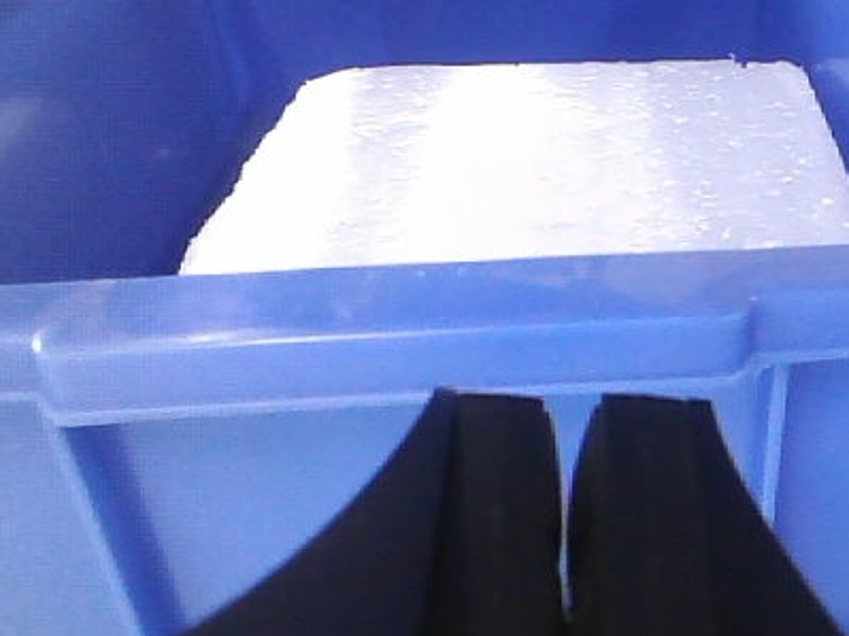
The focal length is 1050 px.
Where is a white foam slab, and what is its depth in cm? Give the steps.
Pixel: (388, 164)
Opposite edges: (243, 172), (834, 145)
Span in pixels = √((834 - 243)² + (172 - 145)²) = 592 px
Real span ≈ 24.0 cm
Distance = focal length × real span / span in pixels = 1050 × 24.0 / 592 = 42.6 cm
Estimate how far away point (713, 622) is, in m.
0.082
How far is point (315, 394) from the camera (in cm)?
17.7
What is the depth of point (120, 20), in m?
0.470
